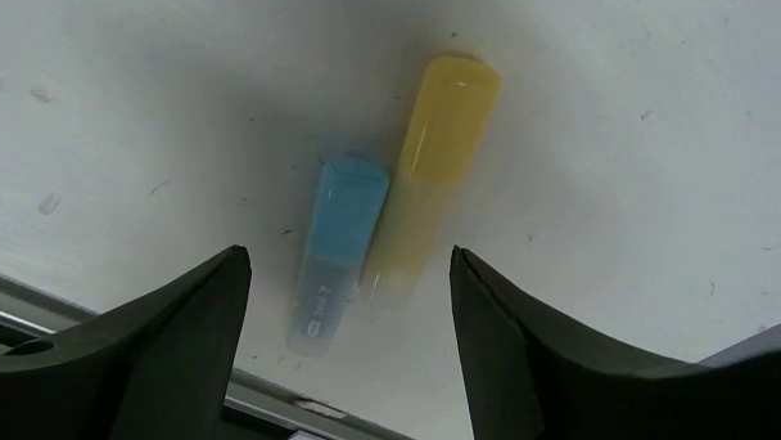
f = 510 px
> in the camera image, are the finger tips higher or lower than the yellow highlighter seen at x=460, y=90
In the camera image, the finger tips appear lower than the yellow highlighter seen at x=460, y=90.
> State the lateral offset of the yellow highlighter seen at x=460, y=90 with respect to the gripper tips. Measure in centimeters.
3.3 cm right, approximately.
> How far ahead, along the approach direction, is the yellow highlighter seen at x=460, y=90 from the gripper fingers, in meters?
0.041 m forward.
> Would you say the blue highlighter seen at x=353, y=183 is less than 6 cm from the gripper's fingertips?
Yes.
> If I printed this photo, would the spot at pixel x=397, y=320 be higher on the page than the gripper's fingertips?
No.
